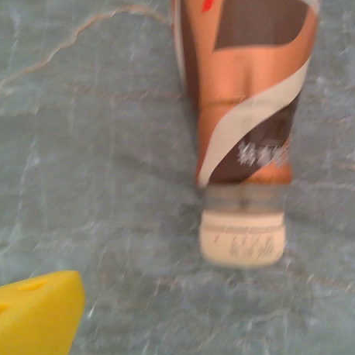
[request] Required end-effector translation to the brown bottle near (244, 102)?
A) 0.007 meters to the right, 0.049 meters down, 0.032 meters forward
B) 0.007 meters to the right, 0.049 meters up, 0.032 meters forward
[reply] B
